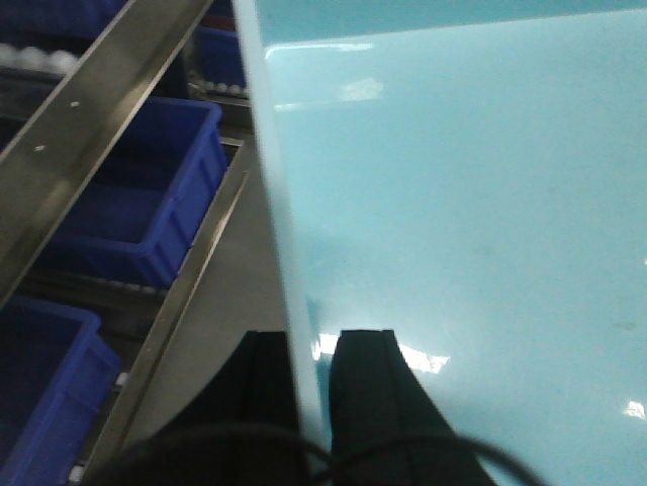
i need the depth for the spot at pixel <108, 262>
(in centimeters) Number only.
91.3
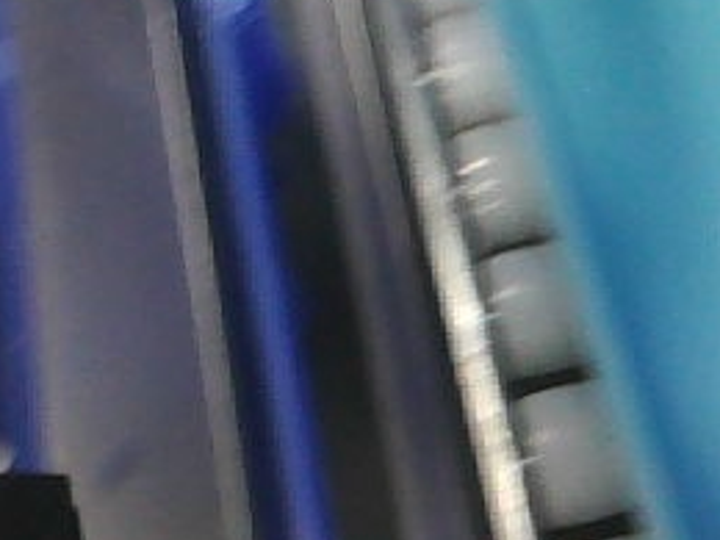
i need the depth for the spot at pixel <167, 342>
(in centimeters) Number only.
31.0
